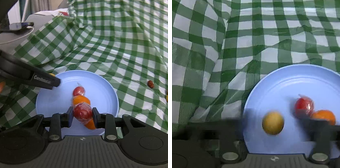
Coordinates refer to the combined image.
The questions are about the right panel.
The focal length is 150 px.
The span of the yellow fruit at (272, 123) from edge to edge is 3.0 cm.
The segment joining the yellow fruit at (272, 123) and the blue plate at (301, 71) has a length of 10.5 cm.
